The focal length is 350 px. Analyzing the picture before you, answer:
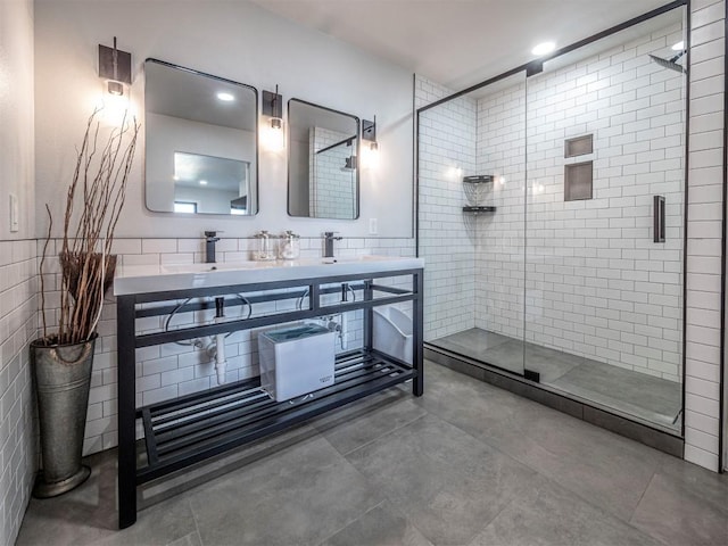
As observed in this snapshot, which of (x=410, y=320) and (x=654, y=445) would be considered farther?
(x=410, y=320)

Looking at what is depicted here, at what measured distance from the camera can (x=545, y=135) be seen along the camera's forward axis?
320cm

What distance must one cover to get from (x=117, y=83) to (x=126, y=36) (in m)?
0.29

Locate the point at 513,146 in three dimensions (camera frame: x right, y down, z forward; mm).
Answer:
(1510, -1280, 3486)

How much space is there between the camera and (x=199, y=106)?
206 cm

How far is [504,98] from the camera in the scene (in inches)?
132

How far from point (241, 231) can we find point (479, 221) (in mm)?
2536

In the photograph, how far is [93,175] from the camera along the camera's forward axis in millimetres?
1738

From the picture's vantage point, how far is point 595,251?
2973mm

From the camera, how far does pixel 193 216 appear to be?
204 centimetres

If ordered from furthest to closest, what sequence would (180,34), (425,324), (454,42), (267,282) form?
(425,324), (454,42), (180,34), (267,282)

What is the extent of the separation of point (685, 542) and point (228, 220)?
8.47ft

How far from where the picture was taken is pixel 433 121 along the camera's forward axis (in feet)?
11.0

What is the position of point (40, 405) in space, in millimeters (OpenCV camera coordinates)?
(-1370, 561, 1463)

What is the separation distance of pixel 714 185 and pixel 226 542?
2629 millimetres

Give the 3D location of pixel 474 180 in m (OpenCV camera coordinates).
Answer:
(1.18, -0.99, 3.68)

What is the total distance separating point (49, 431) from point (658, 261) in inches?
150

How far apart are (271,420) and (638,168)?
3.18m

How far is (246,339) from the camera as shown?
7.45ft

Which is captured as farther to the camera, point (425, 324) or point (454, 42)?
point (425, 324)

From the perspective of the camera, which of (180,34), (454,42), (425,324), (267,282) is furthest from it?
(425,324)

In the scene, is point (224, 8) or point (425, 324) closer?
point (224, 8)

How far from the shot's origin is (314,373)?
2.08 metres
